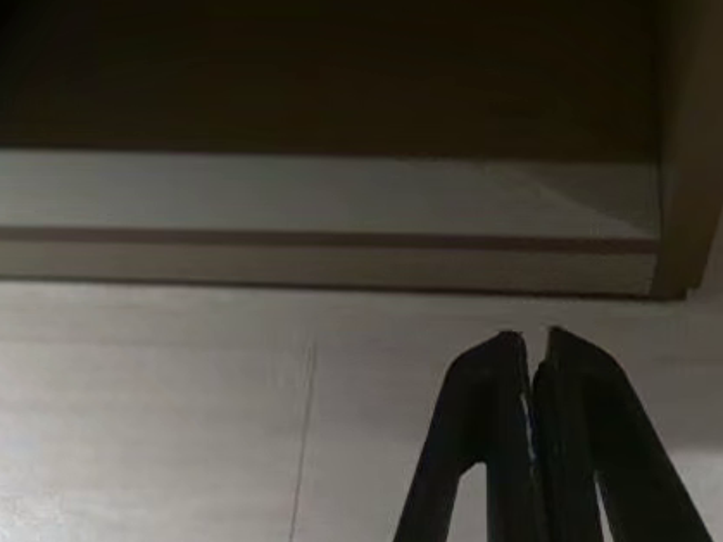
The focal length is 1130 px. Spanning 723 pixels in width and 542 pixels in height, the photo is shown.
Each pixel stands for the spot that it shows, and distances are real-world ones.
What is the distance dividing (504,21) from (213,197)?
289mm

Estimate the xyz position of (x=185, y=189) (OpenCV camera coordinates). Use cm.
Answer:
(-13.3, -6.1, 89.1)

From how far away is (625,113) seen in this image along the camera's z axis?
0.90 m

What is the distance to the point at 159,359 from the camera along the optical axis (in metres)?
0.90

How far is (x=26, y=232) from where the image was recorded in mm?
889

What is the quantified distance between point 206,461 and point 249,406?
5.4cm

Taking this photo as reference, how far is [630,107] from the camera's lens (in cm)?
89.7

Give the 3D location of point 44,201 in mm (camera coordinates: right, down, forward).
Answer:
(-242, -52, 896)

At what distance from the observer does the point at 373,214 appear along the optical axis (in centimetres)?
85.9

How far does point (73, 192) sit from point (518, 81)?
1.182 feet

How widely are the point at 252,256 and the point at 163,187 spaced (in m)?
0.09

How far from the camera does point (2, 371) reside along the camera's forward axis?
0.90m

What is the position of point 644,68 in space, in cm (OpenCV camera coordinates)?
(22.9, -16.2, 92.1)

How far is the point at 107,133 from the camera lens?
0.93m

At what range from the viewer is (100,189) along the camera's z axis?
898 mm

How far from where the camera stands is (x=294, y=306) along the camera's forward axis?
911 millimetres
